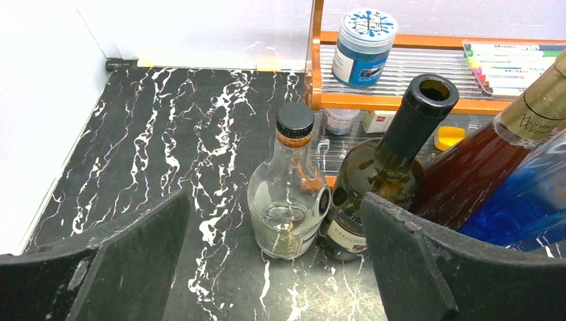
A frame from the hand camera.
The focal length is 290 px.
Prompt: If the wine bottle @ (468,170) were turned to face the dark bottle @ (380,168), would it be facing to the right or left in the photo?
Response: left

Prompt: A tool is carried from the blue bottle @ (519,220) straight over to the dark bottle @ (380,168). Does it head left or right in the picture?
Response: left

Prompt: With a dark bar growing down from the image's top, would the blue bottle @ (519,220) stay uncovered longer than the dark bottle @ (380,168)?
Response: yes

